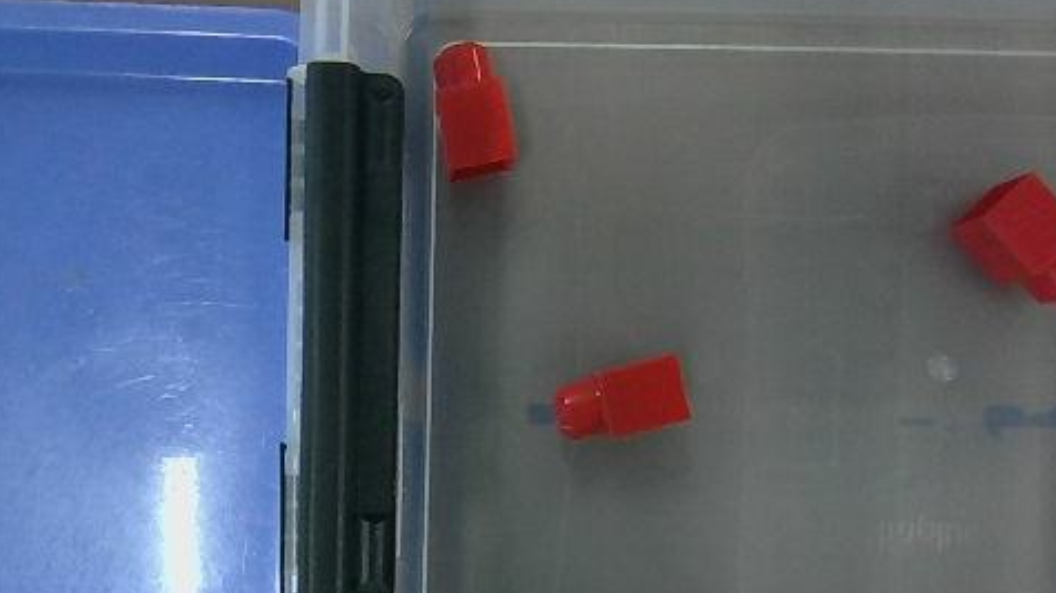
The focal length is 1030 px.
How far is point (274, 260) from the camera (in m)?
0.508
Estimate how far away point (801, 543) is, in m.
0.507
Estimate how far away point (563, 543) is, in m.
0.510
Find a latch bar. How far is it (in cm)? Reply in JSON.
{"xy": [339, 340], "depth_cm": 33.7}
